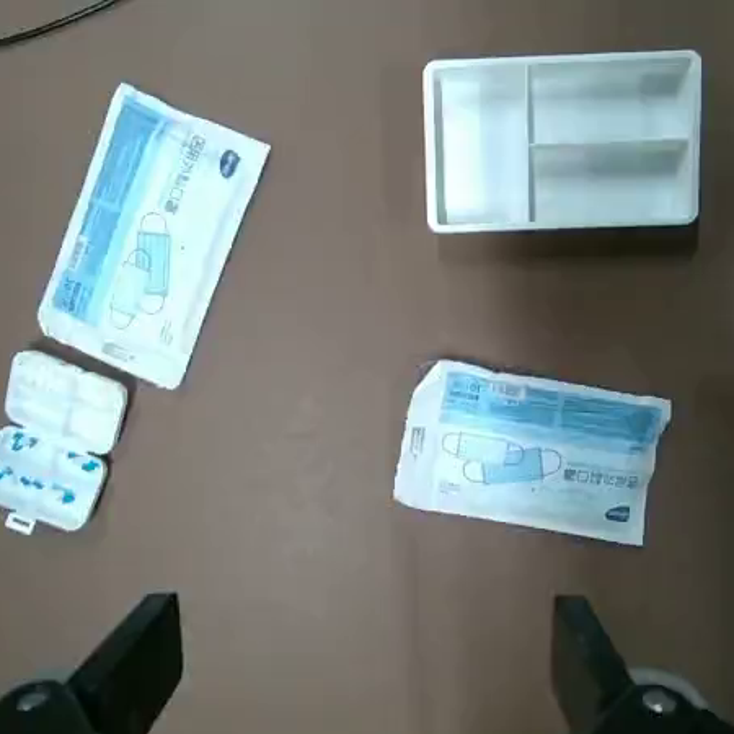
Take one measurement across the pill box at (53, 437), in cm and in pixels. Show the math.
Actual size ≈ 17.4 cm
Opposite edges: (25, 534), (74, 368)
Apparent size = √((74 − 25)² + (534 − 368)²) = 173 px
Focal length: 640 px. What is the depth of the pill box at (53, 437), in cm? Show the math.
Depth = focal length × actual size ÷ apparent size = 640 × 17.4 ÷ 173 = 64.4 cm
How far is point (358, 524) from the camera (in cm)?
62.5
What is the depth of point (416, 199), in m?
0.583
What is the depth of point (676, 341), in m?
0.594
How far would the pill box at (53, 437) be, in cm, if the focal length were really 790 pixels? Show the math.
Depth = focal length × actual size ÷ apparent size = 790 × 17.4 ÷ 173 = 79.5 cm
